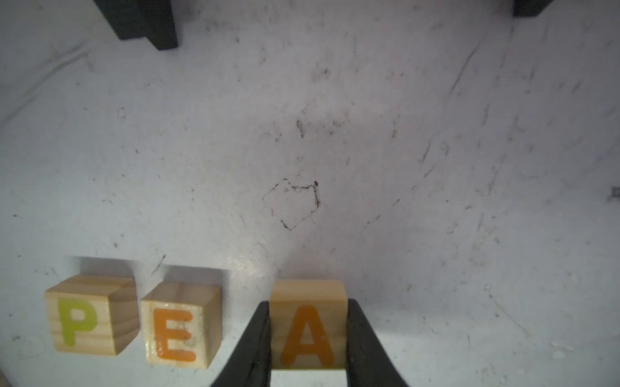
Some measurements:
pixel column 416, row 258 depth beyond pixel column 122, row 31 (cm):
2.8
spatial distance pixel column 416, row 258 to the block located at column 307, row 330 (cm):
5.6
pixel column 408, row 230 distance from lens (cm):
9.7
the block located at column 307, row 330 depth from viewpoint (cm):
8.4
3D distance between pixel column 507, row 132 and pixel column 181, row 88 (cm):
13.6
pixel column 181, row 88 observed depth (cm):
9.3
pixel column 321, row 198 distance from lens (cm):
9.7
